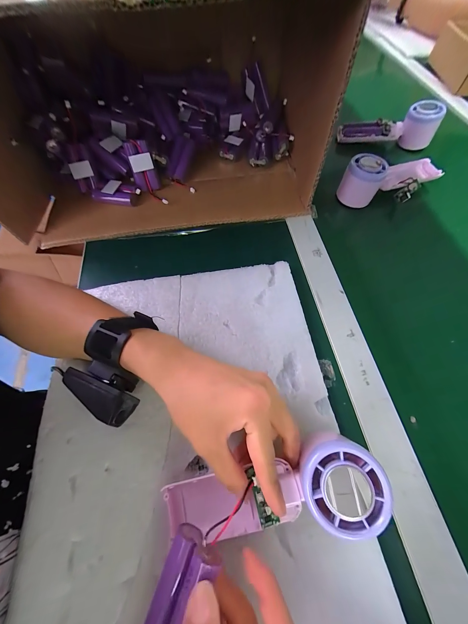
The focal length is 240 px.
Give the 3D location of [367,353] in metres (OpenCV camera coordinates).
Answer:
(0.150, 0.047, 0.269)

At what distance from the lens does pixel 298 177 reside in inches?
15.66

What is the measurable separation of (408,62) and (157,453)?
107.4 cm

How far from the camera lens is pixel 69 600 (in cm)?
17.5

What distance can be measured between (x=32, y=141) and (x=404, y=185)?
0.57 meters

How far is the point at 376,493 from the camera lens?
15.7 centimetres

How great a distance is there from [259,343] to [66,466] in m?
0.21

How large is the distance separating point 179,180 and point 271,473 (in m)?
0.42

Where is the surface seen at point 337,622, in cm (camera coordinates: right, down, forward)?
(7.3, 22.0, 16.9)

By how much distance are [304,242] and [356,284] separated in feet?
0.69

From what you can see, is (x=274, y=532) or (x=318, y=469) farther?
(x=274, y=532)

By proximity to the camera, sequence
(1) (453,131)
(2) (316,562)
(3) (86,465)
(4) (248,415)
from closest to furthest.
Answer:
(4) (248,415) < (2) (316,562) < (3) (86,465) < (1) (453,131)

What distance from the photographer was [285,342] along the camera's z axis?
0.871 ft

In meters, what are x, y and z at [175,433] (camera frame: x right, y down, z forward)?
(-0.054, 0.113, 0.222)

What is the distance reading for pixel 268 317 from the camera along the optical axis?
280 millimetres

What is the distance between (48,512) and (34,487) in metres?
0.03

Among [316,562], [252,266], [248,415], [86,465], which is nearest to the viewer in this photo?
[248,415]

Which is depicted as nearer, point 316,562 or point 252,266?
point 316,562

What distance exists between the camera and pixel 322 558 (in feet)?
0.61

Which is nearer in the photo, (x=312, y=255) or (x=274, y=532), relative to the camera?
(x=274, y=532)

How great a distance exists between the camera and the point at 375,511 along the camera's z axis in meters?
0.15

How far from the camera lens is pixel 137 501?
0.666ft

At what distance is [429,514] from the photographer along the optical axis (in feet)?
0.66
